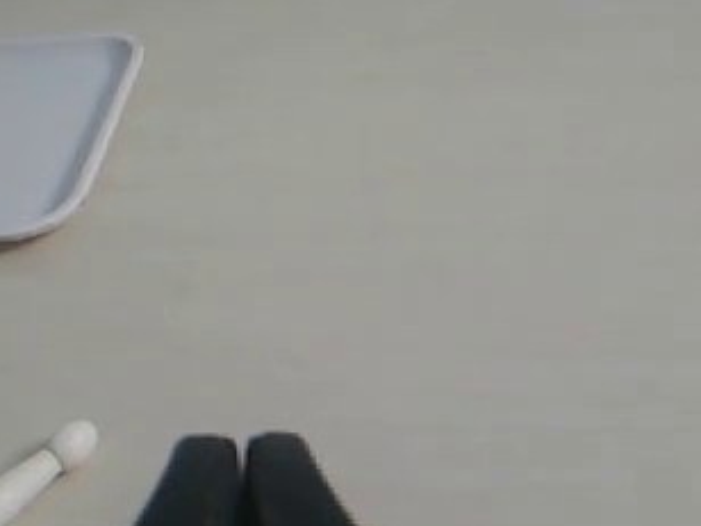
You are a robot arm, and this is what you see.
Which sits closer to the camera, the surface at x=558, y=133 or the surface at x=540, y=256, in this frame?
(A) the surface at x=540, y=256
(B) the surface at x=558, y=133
A
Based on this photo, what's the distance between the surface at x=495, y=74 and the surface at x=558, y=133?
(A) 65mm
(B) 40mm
A
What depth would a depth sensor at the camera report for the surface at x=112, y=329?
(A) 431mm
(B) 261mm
A
